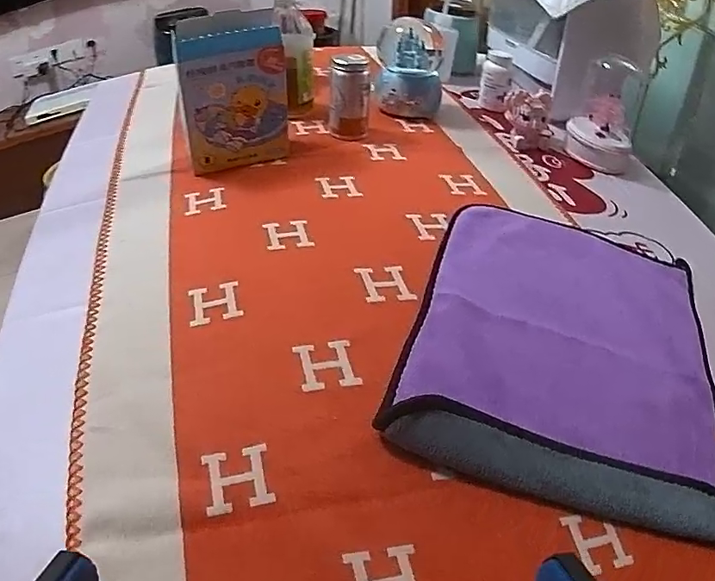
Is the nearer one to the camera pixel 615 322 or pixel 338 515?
pixel 338 515

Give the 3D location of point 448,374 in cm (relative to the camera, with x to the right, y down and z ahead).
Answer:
(6.9, 6.2, 39.5)

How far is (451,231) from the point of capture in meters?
0.540

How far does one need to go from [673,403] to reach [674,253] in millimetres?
267

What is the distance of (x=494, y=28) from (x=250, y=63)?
1.781 feet

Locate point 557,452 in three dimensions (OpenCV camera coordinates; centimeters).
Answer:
(14.1, 10.6, 33.6)

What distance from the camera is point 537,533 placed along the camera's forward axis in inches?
12.04

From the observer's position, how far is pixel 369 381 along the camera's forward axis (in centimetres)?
39.2

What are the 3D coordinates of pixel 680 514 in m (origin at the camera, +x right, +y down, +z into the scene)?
(0.236, 0.143, 0.303)

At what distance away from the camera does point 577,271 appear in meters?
0.511

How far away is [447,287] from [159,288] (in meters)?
0.259

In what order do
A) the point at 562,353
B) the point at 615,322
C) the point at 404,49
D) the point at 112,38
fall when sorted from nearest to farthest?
the point at 562,353
the point at 615,322
the point at 404,49
the point at 112,38

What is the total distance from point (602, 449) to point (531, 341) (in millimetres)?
111

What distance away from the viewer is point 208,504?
1.009 ft

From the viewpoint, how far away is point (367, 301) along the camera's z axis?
46.0 cm

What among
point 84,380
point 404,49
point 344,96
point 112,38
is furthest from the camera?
point 112,38

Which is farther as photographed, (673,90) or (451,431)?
(673,90)

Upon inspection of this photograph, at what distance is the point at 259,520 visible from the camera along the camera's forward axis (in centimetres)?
30.2

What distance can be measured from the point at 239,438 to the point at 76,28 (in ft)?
7.404

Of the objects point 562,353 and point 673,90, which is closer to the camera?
point 562,353

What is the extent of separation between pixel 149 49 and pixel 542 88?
72.70 inches

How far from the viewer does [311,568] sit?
28.1 cm

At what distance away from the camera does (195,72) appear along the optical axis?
1.751 ft
